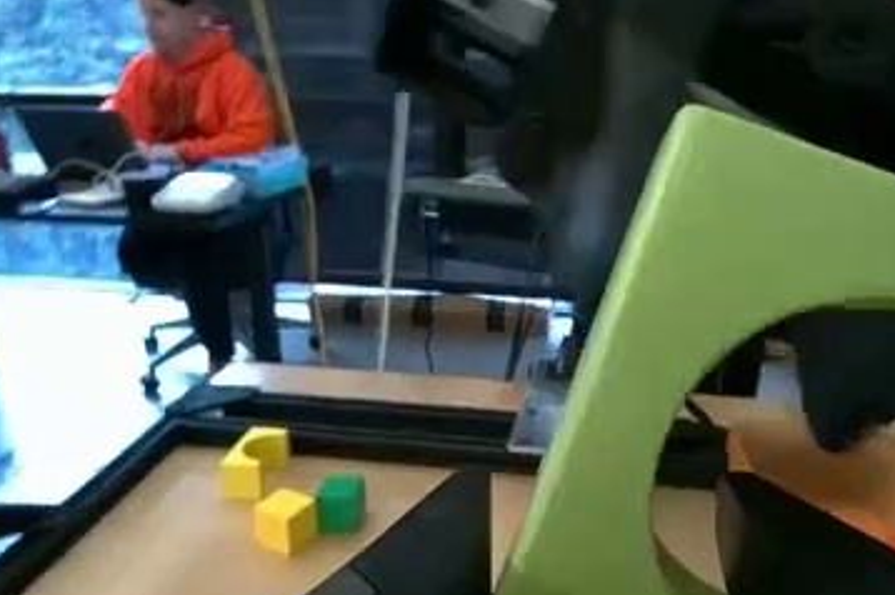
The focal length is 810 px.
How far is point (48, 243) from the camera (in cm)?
320.8
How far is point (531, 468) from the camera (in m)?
0.651
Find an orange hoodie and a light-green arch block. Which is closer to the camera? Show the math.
Orange hoodie: pixel (191, 103), depth ~ 236.7 cm
Light-green arch block: pixel (781, 228), depth ~ 8.0 cm
Comparison: 8.0 < 236.7
Answer: light-green arch block
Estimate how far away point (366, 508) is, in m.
0.594
